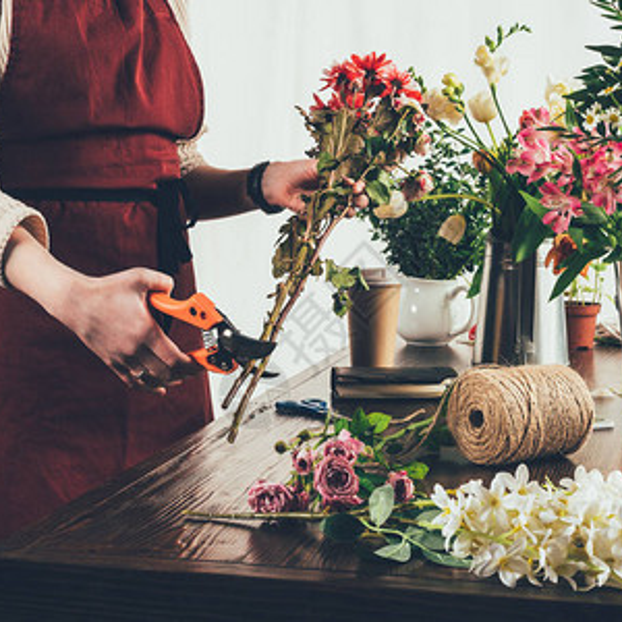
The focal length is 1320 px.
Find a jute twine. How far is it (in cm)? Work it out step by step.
Location: (519, 413)
Opposite edges: (446, 417), (594, 407)
Size in pixels = sqrt((594 - 446)^2 + (417 - 407)^2) = 148 px
Real size ≈ 16.2 cm
Depth = focal length * real size / size in pixels = 1320 * 16.2 / 148 = 144.5 cm
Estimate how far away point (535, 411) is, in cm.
143.8
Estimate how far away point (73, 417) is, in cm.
176.7
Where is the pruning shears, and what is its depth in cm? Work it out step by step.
Location: (212, 332)
Opposite edges: (152, 293), (253, 359)
Size in pixels = sqrt((253 - 152)^2 + (359 - 293)^2) = 121 px
Real size ≈ 13.2 cm
Depth = focal length * real size / size in pixels = 1320 * 13.2 / 121 = 144.0 cm
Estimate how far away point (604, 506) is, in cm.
113.0
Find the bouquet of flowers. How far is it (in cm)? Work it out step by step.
Location: (345, 173)
Opposite edges: (229, 438), (390, 61)
Size in pixels = sqrt((390 - 229)^2 + (438 - 61)^2) = 410 px
Real size ≈ 49.5 cm
Depth = focal length * real size / size in pixels = 1320 * 49.5 / 410 = 159.4 cm
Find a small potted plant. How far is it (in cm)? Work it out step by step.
Location: (434, 243)
Opposite edges: (428, 343), (440, 133)
Size in pixels = sqrt((440 - 428)^2 + (343 - 133)^2) = 210 px
Real size ≈ 37.5 cm
Depth = focal length * real size / size in pixels = 1320 * 37.5 / 210 = 235.7 cm
